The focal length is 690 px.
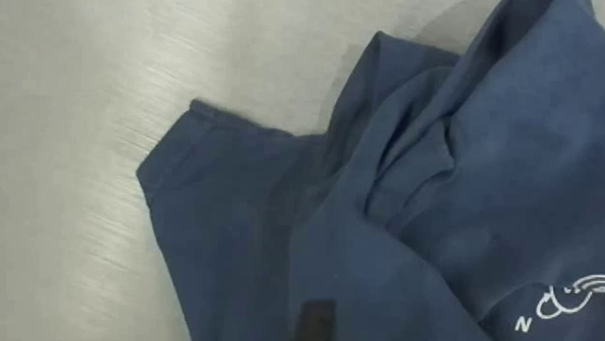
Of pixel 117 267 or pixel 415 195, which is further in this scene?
pixel 117 267

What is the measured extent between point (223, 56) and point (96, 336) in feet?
0.574

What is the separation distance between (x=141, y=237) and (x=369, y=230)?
0.162 m

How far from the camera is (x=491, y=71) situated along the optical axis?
263 millimetres

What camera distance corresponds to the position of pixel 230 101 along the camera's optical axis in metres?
0.352

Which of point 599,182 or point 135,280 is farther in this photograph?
point 135,280

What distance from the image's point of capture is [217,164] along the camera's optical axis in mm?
348

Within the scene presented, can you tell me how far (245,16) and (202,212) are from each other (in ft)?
0.318

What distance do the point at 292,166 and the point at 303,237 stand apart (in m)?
0.055

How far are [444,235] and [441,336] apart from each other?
0.044 m

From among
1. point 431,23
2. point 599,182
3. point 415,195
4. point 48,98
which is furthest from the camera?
point 48,98

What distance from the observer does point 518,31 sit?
0.264 metres

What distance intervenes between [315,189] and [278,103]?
5.8cm

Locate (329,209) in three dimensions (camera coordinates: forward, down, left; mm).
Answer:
(274, 16, -11)

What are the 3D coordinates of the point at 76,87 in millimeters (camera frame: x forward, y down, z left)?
(363, -40, 110)

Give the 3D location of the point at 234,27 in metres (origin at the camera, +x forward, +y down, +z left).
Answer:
(0.343, -0.067, 0.031)

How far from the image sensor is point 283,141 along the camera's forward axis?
34.7 centimetres

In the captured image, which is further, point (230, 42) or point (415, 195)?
point (230, 42)

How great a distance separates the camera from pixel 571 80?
0.858 feet

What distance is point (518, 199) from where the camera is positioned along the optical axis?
0.282 meters

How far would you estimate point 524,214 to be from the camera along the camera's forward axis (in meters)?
0.280

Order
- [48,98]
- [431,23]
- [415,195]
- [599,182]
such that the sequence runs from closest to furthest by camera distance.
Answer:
[599,182] < [415,195] < [431,23] < [48,98]

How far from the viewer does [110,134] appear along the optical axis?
36.7 centimetres
